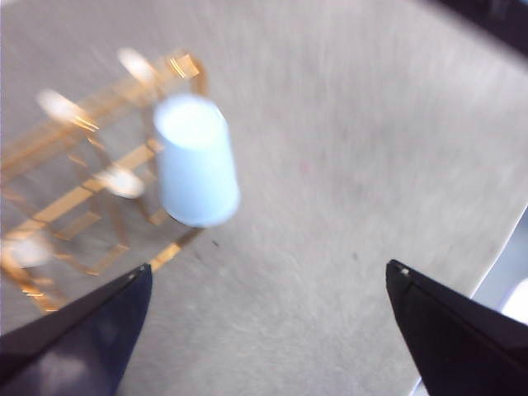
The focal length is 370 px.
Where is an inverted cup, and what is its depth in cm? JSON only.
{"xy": [195, 159], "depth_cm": 32.3}
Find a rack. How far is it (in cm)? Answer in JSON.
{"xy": [83, 199], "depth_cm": 43.7}
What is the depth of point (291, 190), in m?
0.479
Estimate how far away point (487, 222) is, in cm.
49.6
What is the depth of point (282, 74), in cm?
58.1
